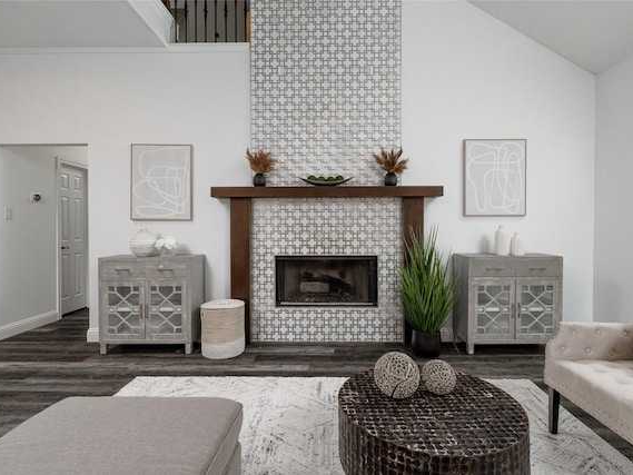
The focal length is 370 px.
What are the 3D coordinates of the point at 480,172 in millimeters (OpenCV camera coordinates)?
(1639, -646, 3682)

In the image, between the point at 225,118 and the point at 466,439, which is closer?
the point at 466,439

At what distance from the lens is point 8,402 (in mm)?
2465

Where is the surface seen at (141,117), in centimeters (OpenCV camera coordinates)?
(-177, -122, 381)

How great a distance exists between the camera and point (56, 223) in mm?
4656

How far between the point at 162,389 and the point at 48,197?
129 inches

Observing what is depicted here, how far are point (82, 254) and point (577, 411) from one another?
5.92 metres

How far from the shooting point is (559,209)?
12.2 feet

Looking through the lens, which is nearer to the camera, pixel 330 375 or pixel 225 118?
pixel 330 375

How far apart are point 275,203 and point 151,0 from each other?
7.01ft

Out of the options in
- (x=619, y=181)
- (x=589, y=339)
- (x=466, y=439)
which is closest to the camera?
(x=466, y=439)

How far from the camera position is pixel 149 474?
0.96m

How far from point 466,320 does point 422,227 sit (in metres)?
0.95

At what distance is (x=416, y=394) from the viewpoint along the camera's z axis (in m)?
1.56

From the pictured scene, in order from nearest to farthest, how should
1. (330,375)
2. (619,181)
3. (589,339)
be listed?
(589,339) → (330,375) → (619,181)

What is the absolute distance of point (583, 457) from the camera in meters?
1.76

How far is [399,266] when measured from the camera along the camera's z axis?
144 inches

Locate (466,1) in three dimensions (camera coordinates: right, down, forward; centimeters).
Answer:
(150, -234, 366)

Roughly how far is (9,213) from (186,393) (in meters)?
3.09

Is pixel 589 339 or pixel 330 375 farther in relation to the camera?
pixel 330 375

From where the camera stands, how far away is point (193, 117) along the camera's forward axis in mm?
3803

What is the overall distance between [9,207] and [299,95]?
330 centimetres

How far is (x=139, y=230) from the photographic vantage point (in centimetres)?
369
